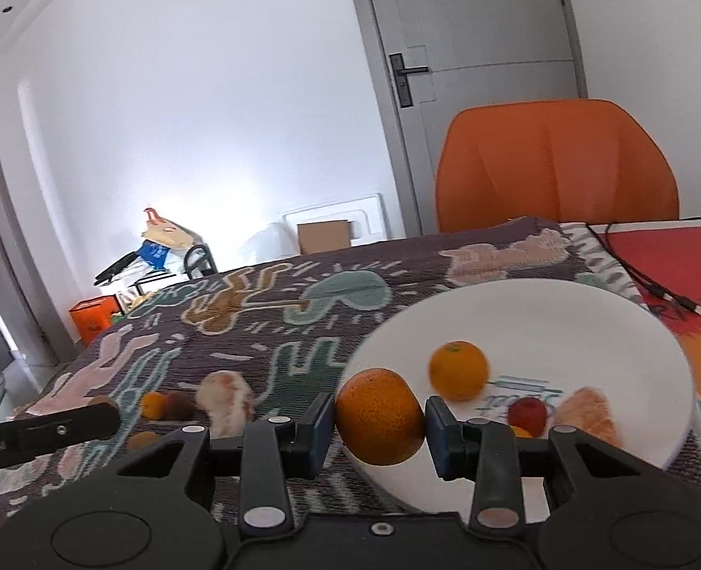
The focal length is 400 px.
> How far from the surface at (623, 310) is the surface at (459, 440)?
Roughly 200 millimeters in a straight line.
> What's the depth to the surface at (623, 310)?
Roughly 219 millimeters from the viewpoint.
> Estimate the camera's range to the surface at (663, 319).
Roughly 254 millimeters.
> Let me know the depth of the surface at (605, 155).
The camera is 615 millimeters from the surface at (605, 155).
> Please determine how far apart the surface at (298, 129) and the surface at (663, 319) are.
Best guess: 1648 millimeters.
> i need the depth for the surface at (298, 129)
Maybe 1658 millimeters.
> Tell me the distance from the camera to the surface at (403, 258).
466 millimeters, roughly.
